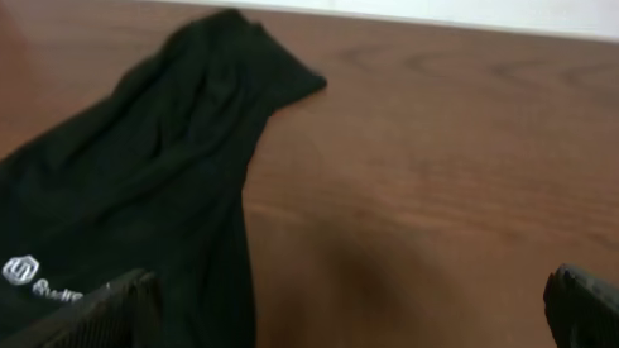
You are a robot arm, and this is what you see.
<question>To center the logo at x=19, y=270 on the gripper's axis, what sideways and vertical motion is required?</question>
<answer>Left by 223 mm / down by 122 mm.</answer>
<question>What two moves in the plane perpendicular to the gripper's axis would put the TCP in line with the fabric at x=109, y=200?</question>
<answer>Left by 191 mm / down by 108 mm.</answer>
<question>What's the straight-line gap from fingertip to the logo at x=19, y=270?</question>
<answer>287 mm.</answer>
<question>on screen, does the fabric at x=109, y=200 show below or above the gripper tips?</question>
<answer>Above.</answer>
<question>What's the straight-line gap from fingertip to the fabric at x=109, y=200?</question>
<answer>292 mm.</answer>
